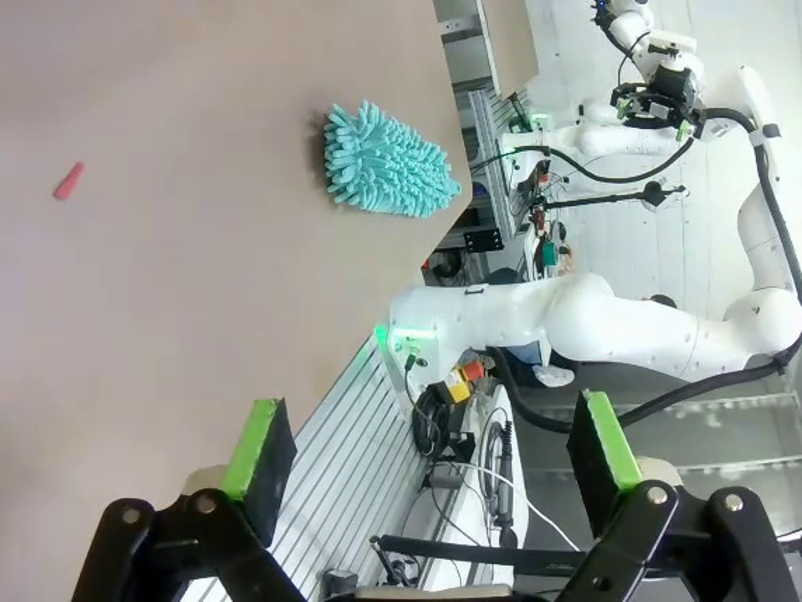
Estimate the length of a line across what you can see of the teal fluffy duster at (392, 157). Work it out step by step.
True size: about 11.0 cm
Edge pixels: (386, 211), (397, 121)
Apparent size = sqrt((397 - 386)^2 + (211 - 121)^2) = 91 px
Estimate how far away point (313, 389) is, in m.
0.471
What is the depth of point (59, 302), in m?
0.241
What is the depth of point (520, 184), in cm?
201.9
